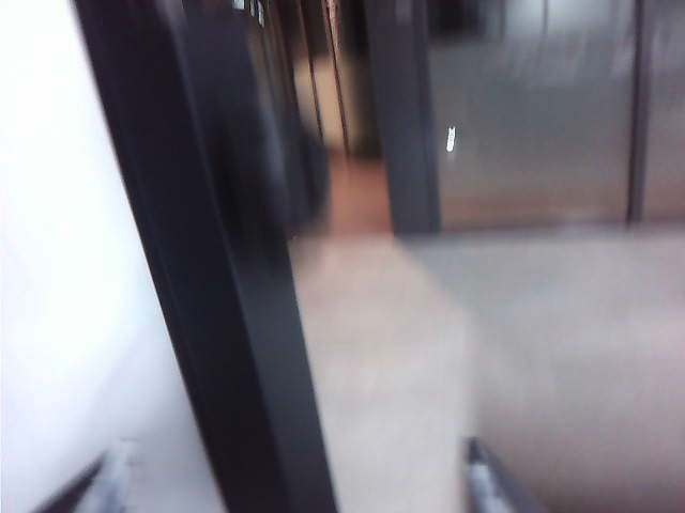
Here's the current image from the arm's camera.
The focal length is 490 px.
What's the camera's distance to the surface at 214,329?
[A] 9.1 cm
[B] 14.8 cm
[B]

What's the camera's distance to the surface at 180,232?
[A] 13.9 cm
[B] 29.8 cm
[A]

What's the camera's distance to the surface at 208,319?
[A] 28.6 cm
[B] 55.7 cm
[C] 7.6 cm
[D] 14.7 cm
[D]

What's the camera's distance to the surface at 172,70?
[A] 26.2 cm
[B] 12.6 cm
[B]

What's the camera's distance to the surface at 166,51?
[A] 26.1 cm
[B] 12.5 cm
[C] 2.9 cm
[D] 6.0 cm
[B]

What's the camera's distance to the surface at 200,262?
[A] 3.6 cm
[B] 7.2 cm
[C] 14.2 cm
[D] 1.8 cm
[C]

